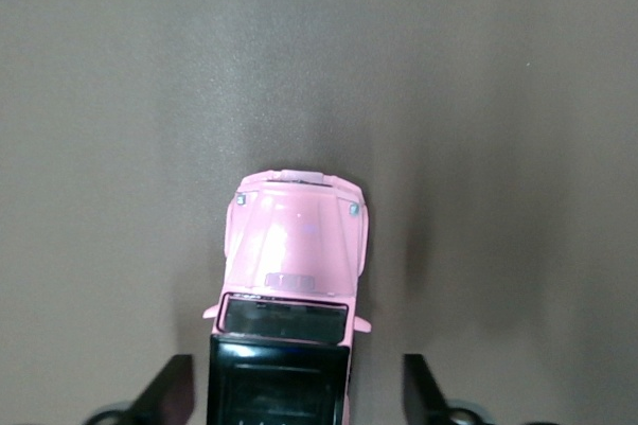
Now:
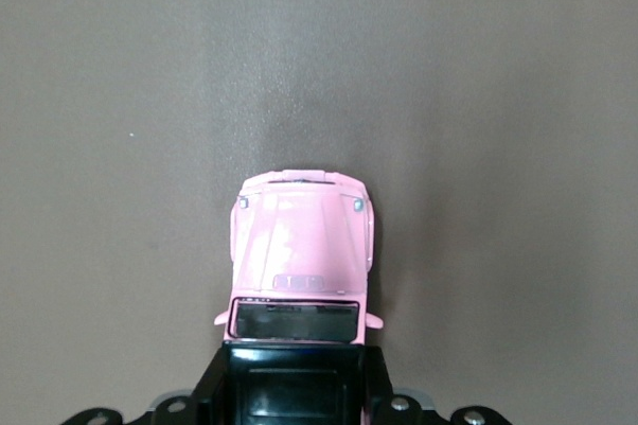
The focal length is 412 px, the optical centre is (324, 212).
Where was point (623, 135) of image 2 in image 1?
out of view
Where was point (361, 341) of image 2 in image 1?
moved
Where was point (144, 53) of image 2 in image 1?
out of view
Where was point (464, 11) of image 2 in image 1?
out of view
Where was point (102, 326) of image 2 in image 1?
out of view
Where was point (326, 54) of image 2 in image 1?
out of view
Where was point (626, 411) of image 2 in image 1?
out of view
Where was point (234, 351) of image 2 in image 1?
moved
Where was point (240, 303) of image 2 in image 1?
moved
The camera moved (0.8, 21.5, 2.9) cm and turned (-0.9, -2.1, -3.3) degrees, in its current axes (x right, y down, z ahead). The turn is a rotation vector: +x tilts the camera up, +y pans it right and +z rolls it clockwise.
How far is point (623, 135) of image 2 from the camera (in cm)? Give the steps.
In image 1: out of view, so can't triangulate
Depth by eye: about 15.3 cm
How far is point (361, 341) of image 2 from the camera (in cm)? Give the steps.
In image 1: it moved, so can't triangulate
Depth by eye: about 12.9 cm
